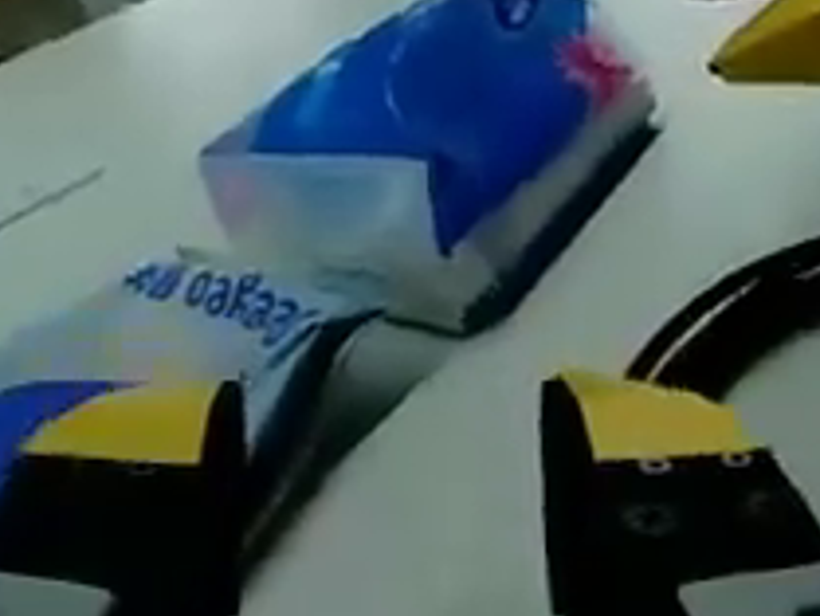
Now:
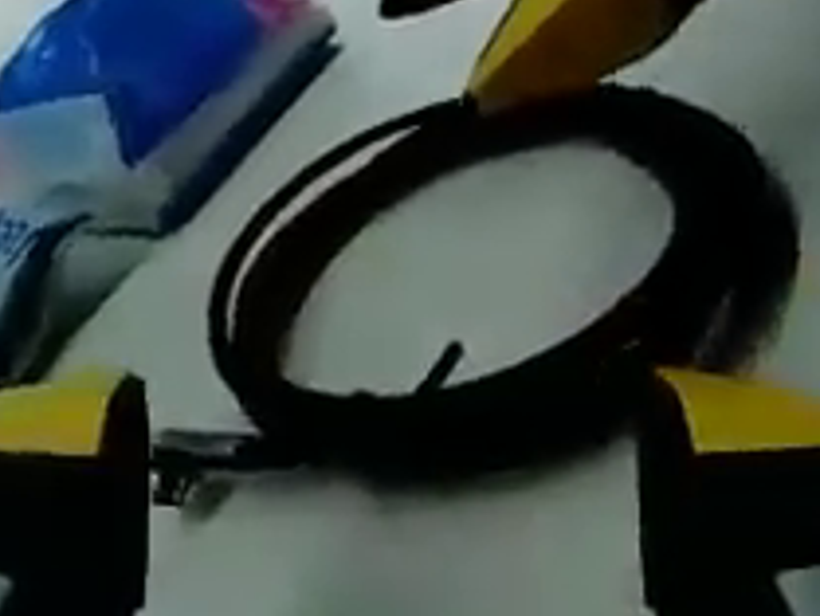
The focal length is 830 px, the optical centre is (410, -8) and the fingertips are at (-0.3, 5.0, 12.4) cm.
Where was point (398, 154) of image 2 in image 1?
[775, 287]
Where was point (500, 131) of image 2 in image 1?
out of view
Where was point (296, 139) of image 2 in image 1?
[621, 238]
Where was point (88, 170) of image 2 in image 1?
[388, 253]
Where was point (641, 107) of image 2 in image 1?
out of view
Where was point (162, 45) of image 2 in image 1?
[478, 106]
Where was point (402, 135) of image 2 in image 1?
[781, 260]
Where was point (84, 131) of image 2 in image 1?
[384, 201]
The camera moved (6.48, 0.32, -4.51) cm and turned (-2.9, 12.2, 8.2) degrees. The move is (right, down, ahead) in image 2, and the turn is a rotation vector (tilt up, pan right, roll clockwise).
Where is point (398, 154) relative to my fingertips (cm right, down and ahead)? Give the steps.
In image 1: (775, 287)
Lens distortion: too large to triangulate
Depth by eye ~ 24.1 cm
Right of the camera = (x - centre x) * depth / focal length = (398 - 410) * 24.1 / 830 = -0.3 cm
Down from the camera = (y - centre y) * depth / focal length = (154 - (-8)) * 24.1 / 830 = 4.7 cm
Offset = (right, down, depth) - fingertips = (-0.3, 4.7, 24.1) - (-0.3, 5.0, 12.4) = (0.0, -0.3, 11.7) cm
Is that point where the fingertips would close? no
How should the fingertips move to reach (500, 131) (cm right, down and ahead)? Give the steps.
In image 1: out of view, so can't triangulate
Depth by eye ~ 24.3 cm
Right of the camera = (x - centre x) * depth / focal length = (500 - 410) * 24.3 / 830 = 2.6 cm
Down from the camera = (y - centre y) * depth / focal length = (131 - (-8)) * 24.3 / 830 = 4.1 cm
Offset = (right, down, depth) - fingertips = (2.6, 4.1, 24.3) - (-0.3, 5.0, 12.4) = (2.9, -0.9, 11.9) cm
Is that point where the fingertips would close? no
